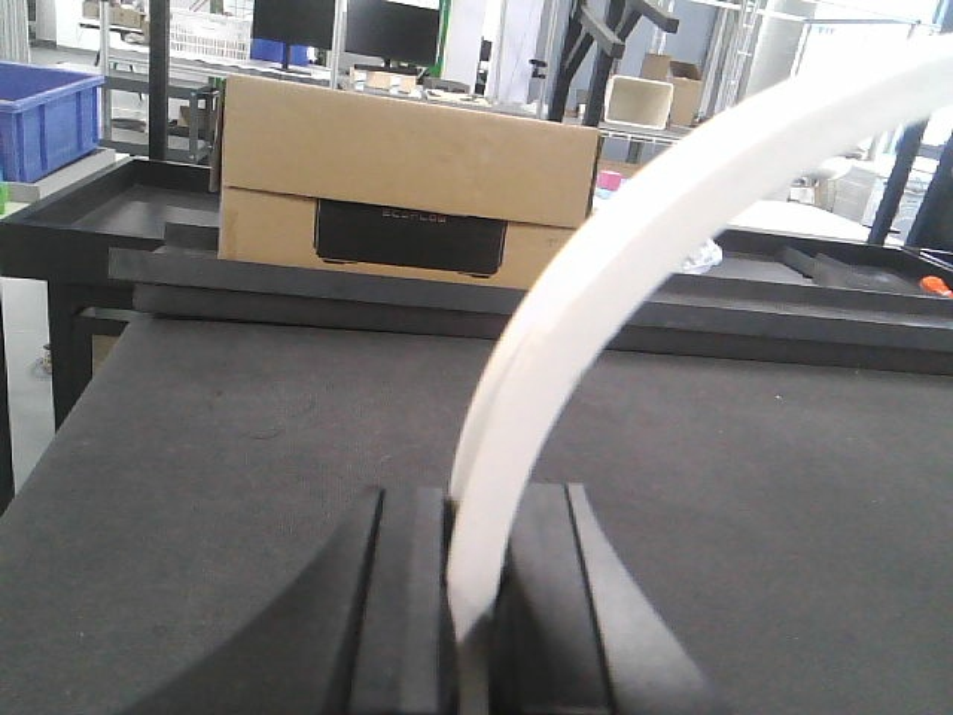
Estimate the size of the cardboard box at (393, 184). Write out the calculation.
True size ≈ 44.5 cm
Endpoints: (222, 166), (588, 206)
Apparent size = √((588 - 222)² + (206 - 166)²) = 368 px
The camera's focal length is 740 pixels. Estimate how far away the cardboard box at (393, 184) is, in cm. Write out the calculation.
Depth = focal length · true size / apparent size = 740 · 44.5 / 368 = 89.5 cm
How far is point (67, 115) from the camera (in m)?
1.456
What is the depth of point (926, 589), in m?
0.606
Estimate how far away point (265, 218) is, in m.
0.879
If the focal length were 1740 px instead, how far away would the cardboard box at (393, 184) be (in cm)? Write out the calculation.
Depth = focal length · true size / apparent size = 1740 · 44.5 / 368 = 210.4 cm
